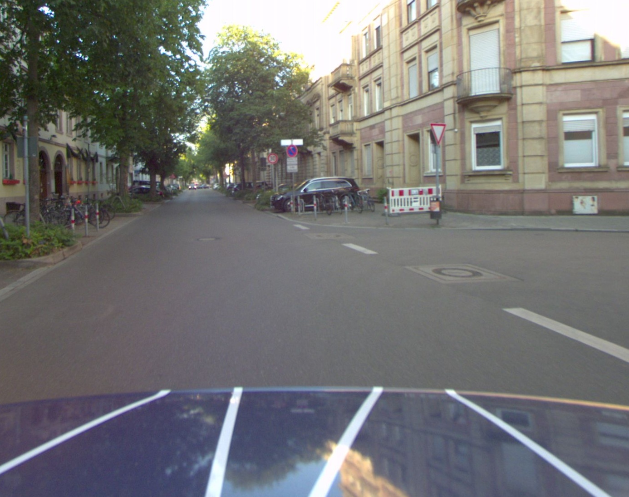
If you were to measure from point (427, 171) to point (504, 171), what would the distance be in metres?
3.74

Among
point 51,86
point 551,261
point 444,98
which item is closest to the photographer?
point 551,261

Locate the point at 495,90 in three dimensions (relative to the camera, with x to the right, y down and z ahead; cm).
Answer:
(638, -584, 1580)

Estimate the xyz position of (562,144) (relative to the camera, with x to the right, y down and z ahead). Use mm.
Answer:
(8261, -3725, 15650)

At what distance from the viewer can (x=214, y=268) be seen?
25.8 ft

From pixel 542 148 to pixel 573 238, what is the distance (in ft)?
14.3

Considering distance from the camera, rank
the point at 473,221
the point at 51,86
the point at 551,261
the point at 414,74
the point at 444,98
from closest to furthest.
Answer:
1. the point at 551,261
2. the point at 51,86
3. the point at 473,221
4. the point at 444,98
5. the point at 414,74

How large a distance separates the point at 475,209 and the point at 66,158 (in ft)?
86.1

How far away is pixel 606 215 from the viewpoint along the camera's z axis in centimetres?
1579

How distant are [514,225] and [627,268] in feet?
21.3

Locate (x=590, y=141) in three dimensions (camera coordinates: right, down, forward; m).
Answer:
(9.62, -4.01, 16.52)

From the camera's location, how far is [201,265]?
809 cm

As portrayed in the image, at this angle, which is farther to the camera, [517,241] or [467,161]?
[467,161]

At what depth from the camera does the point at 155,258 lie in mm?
8895

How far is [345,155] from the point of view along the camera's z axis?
2841 centimetres

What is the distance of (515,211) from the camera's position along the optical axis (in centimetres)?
1610

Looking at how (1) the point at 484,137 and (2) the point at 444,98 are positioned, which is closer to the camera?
(2) the point at 444,98

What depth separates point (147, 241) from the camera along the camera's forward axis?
11514mm

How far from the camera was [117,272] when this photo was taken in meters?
7.53

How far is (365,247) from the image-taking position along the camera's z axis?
10.5 meters

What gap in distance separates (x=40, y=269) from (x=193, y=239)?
15.7ft

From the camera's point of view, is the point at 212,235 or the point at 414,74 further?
the point at 414,74

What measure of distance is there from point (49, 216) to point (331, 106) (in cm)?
2311
